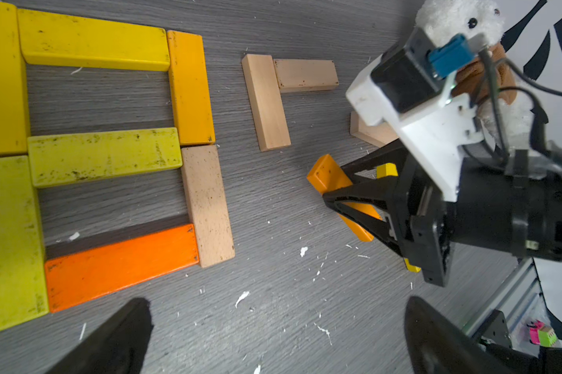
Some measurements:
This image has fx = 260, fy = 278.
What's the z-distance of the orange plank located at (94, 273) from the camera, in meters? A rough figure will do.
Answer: 0.17m.
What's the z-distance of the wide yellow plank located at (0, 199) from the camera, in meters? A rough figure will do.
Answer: 0.15m.
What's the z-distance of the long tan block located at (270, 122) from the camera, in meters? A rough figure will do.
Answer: 0.26m.
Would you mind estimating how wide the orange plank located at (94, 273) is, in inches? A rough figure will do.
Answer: 1in wide.
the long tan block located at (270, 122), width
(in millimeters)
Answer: That'd be about 32mm.
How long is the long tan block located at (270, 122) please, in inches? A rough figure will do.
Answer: It's about 4in long.
